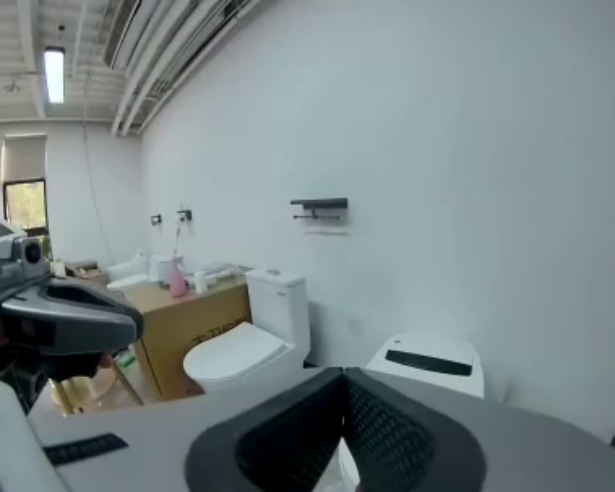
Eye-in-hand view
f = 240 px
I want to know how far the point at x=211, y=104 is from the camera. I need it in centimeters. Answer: ~191.6 cm.
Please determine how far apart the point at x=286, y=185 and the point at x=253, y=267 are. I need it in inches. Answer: ~25.5 in.
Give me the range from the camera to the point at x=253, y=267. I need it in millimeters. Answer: ~1732 mm.
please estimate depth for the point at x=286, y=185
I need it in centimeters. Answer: ~139.1 cm.
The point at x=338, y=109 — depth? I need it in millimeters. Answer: ~1089 mm.
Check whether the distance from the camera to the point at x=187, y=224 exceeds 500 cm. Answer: No.
